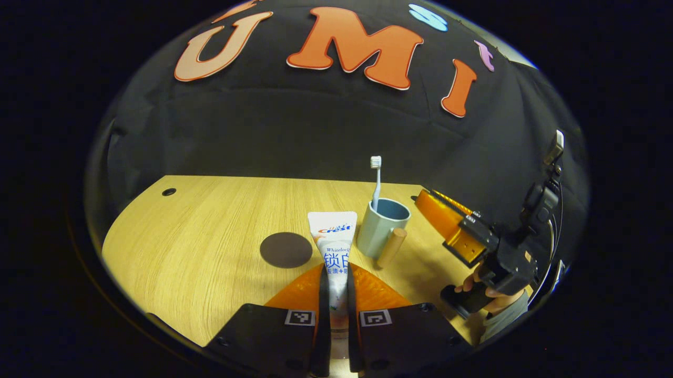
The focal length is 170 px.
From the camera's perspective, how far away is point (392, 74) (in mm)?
375

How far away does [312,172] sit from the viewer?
1.912 ft

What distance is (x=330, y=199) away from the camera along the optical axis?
55.9 cm

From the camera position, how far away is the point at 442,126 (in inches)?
21.02

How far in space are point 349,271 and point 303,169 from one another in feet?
1.61

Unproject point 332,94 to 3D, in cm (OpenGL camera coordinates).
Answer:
(-1.1, 31.8, -40.2)

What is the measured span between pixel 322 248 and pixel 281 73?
1.563ft

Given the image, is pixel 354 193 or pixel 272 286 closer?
pixel 272 286

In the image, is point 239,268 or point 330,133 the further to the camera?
point 330,133

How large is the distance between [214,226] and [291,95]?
1.479 feet

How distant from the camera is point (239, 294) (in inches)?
8.57

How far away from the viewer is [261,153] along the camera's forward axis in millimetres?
484

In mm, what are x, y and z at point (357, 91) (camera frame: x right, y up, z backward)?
(63, 339, -407)

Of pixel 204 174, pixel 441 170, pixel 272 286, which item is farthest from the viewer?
pixel 441 170

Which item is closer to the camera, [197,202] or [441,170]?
[197,202]

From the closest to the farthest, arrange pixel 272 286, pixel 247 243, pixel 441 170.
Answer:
pixel 272 286, pixel 247 243, pixel 441 170

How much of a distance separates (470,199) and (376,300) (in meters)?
1.04

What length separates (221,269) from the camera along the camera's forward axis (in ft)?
0.84

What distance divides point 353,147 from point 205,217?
1.733 ft

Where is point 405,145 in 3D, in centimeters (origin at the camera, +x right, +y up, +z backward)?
(25.9, 20.2, -56.9)

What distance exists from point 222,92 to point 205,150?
0.22m

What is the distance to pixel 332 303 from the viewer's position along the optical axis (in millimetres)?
95

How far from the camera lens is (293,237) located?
1.232ft
